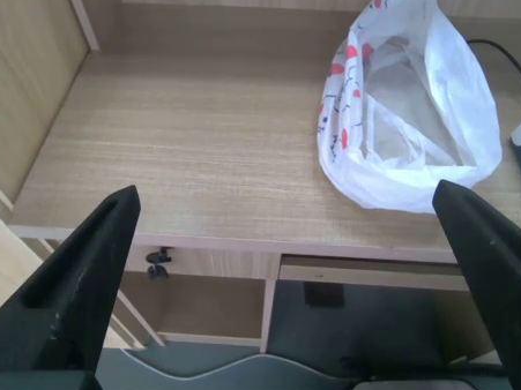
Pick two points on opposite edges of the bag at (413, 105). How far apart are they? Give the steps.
Physical span ≈ 20.6 cm
Edges: (321, 105), (496, 105)
Apparent span = 496 - 321 = 175 px
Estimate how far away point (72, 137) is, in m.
0.494
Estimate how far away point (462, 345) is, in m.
0.943
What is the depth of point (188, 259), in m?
0.494
